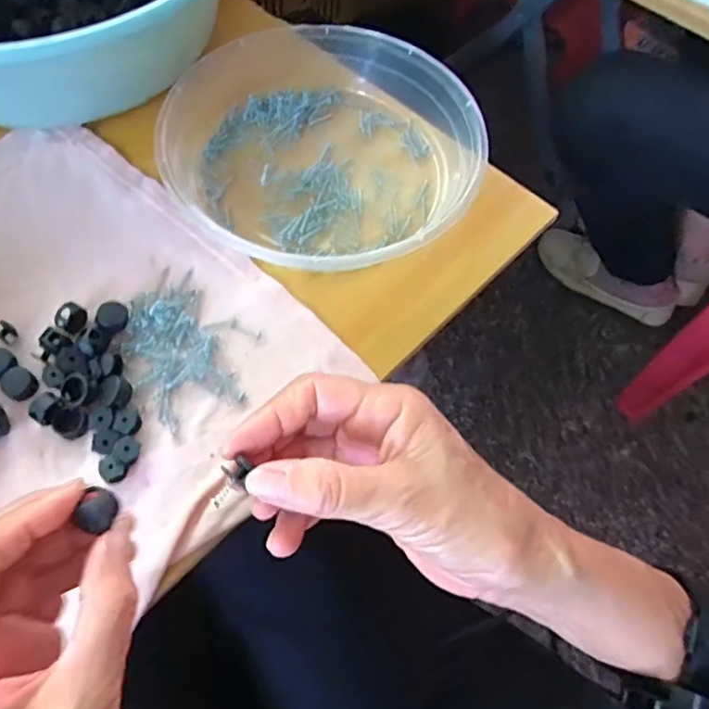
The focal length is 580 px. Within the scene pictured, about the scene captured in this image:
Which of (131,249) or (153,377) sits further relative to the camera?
(131,249)

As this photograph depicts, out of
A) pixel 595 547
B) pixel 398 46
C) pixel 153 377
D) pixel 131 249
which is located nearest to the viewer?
pixel 595 547

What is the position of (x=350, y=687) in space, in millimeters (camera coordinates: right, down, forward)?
(-5, 208, 383)

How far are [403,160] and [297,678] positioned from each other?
1.156ft

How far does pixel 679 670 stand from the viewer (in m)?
0.261

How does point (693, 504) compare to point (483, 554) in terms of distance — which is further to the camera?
point (693, 504)

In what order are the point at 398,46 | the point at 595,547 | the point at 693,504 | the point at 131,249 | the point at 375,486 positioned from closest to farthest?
the point at 375,486 → the point at 595,547 → the point at 131,249 → the point at 398,46 → the point at 693,504

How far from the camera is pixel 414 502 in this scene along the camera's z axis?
0.749 feet

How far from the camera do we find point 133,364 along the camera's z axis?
12.55 inches

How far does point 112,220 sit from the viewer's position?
36.1 centimetres

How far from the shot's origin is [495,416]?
0.912 meters

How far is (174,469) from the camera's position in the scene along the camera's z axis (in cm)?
30.0

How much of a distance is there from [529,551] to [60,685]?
0.567ft

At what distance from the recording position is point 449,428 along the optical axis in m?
0.248

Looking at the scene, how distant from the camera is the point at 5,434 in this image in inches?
11.62

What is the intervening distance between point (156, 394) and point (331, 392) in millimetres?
120

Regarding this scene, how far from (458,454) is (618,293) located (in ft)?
2.679

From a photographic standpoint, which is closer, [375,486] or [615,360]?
[375,486]

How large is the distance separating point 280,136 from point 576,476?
693mm

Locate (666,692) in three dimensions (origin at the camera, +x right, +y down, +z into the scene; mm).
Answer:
(125, 136, 259)

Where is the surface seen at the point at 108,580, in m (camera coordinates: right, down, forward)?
(-0.088, 0.080, 0.206)

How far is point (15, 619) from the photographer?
21.5 cm

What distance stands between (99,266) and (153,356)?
7.8cm
